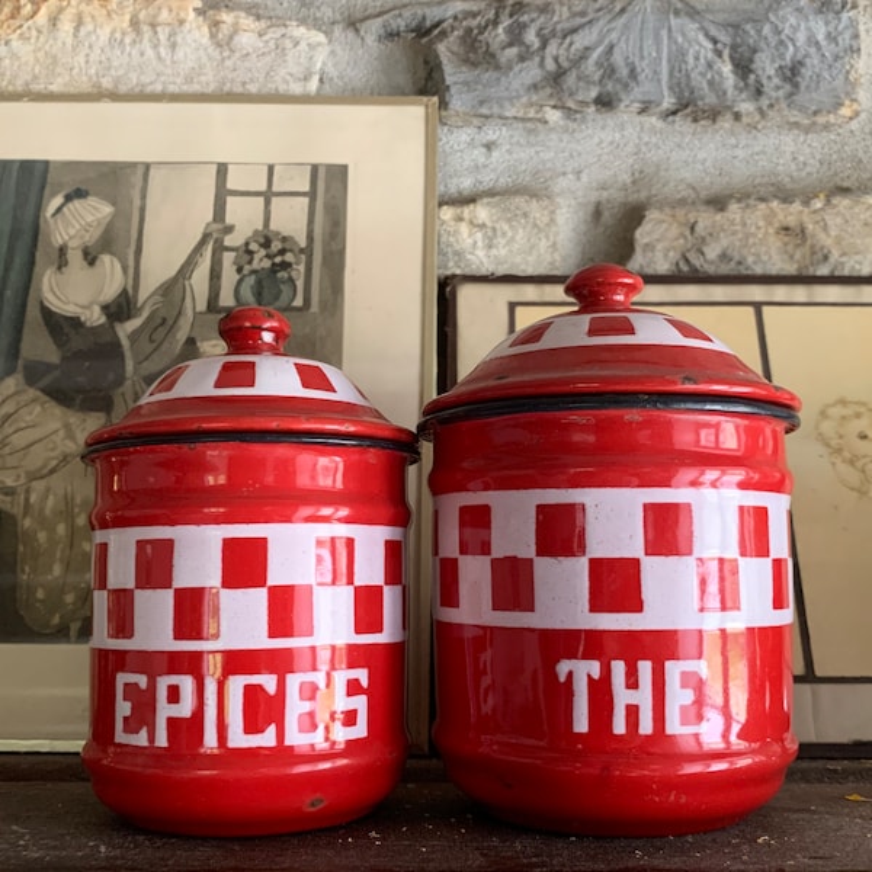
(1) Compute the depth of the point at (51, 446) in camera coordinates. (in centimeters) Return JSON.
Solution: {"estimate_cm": 54.2}
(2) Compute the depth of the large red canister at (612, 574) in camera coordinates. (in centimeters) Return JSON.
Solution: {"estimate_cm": 42.3}
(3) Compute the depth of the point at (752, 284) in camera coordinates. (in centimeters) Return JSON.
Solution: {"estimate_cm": 55.6}
